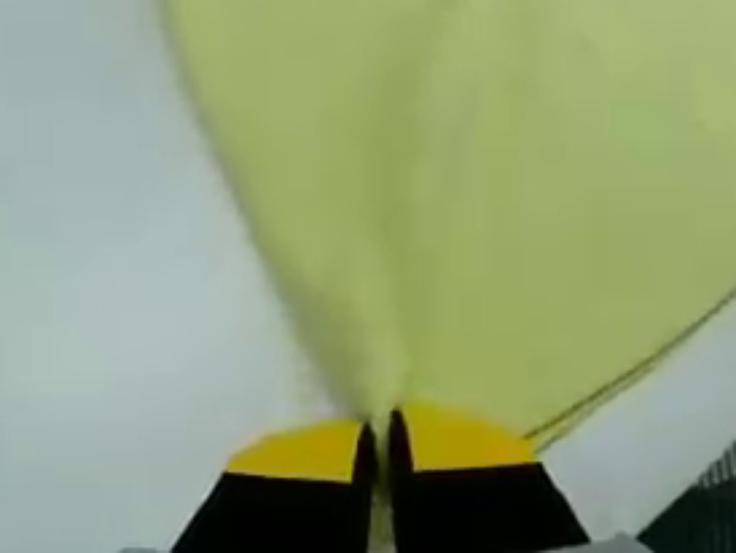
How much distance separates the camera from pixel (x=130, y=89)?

Close to 16.3 cm.

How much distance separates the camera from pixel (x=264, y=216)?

Close to 15.6 cm.

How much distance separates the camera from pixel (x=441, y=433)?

Close to 10.4 cm.

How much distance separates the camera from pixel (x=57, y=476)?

Close to 12.7 cm.

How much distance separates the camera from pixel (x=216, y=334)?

Close to 14.4 cm.

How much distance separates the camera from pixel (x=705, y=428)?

Close to 14.9 cm.

